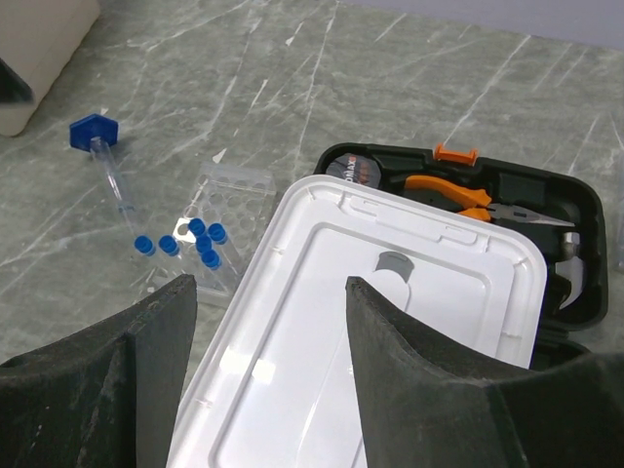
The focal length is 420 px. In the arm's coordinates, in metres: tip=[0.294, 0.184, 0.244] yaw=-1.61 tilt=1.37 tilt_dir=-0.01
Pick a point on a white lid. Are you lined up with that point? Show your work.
White lid: at (267, 414)
Going straight down, the gripper lands at: (316, 379)
Offset right in the picture ≈ -0.037 m
Offset up in the picture ≈ -0.024 m
Picture right, in the arm's axes = (cos(yaw), sin(yaw)) = (cos(-1.61), sin(-1.61)) = (-0.039, -0.999)
Picture up, in the arm's axes = (-sin(yaw), cos(yaw)) = (0.999, -0.039)
Move = offset right · picture right + offset up · picture up = -0.037 · (-0.039, -0.999) + (-0.024) · (0.999, -0.039) = (-0.023, 0.038) m
Target = tip + move = (0.294, 0.184) + (-0.023, 0.038) = (0.271, 0.222) m
Distance to move = √((-0.023)² + 0.038²) = 0.044 m
Lined up (within 0.02 m)? 0.044 ≥ 0.02, so no
